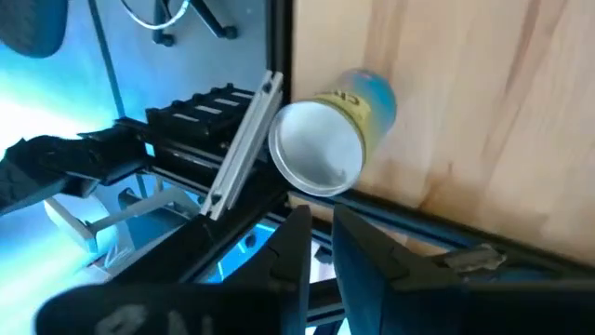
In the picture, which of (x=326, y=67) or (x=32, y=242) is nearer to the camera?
(x=326, y=67)

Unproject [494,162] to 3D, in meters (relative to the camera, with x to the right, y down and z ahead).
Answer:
(0.158, -0.003, 0.234)

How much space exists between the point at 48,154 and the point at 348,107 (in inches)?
14.51

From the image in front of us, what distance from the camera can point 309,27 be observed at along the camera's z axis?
263 millimetres

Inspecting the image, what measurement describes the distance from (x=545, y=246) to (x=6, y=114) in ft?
11.705

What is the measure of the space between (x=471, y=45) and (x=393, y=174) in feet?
0.409

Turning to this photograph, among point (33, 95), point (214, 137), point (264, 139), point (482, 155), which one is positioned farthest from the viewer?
point (33, 95)

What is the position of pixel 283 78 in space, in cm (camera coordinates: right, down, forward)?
(-1.2, -8.6, 29.5)

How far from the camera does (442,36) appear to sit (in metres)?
0.215

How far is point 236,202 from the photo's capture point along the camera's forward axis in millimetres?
288

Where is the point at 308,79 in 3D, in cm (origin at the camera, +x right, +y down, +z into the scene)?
(1.2, -8.3, 28.6)

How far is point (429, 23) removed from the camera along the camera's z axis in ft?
0.705

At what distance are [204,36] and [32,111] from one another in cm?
205.0

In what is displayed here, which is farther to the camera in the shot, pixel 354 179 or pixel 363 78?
pixel 363 78

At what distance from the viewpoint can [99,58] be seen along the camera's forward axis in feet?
5.747

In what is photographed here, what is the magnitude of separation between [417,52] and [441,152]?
85 mm

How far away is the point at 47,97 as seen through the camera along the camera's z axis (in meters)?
2.196

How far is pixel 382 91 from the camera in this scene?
0.232 m

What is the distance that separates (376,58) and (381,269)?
0.215 m

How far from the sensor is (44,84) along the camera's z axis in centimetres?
214.9

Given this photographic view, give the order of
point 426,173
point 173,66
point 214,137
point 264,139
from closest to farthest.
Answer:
point 426,173
point 264,139
point 214,137
point 173,66

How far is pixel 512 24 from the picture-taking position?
7.57 inches

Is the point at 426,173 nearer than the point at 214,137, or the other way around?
the point at 426,173
